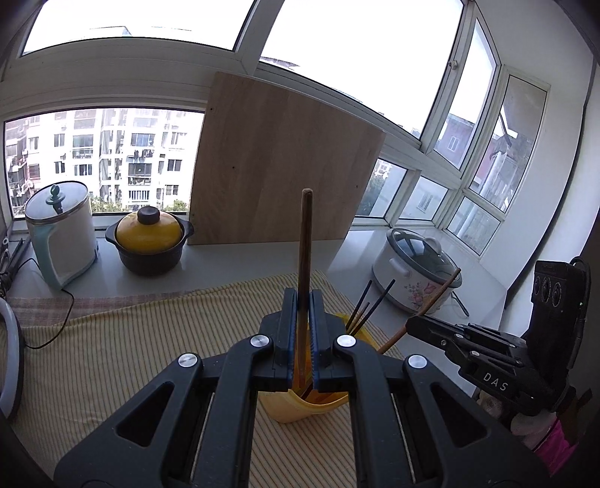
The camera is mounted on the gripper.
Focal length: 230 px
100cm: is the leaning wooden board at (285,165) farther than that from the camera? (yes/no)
No
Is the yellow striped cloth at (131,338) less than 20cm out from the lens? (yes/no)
No
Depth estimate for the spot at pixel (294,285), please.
53.1cm
